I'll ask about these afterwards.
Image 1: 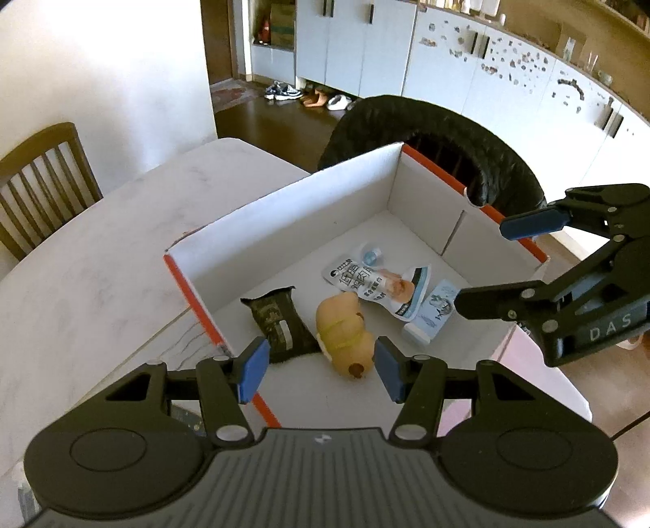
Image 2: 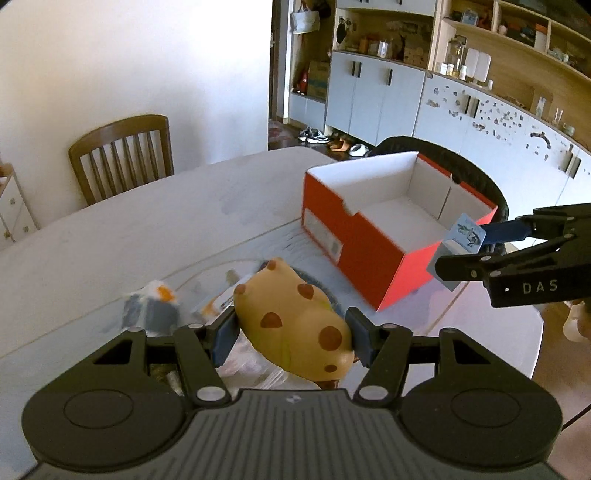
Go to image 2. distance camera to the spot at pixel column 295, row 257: 426 mm.
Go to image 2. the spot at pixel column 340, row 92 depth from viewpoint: 2299 mm.
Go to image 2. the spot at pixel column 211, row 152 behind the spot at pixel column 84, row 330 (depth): 992 mm.
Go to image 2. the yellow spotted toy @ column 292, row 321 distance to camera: 125 mm.
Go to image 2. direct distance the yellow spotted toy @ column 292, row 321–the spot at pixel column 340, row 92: 2673 mm.
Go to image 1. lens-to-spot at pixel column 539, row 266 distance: 241 mm.
